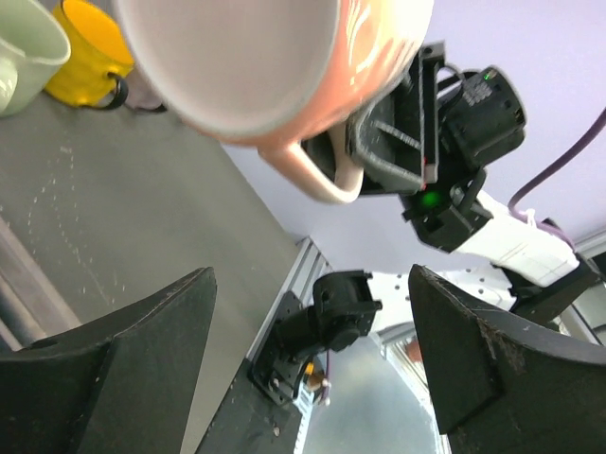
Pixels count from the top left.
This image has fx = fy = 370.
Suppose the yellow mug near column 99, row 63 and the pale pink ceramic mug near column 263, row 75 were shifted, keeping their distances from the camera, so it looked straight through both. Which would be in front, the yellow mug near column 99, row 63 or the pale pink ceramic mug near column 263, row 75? the pale pink ceramic mug
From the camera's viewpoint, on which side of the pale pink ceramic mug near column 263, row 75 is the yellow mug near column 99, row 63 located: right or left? left
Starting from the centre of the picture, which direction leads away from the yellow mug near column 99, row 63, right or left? right
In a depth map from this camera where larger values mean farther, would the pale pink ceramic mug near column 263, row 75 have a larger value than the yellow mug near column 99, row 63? no
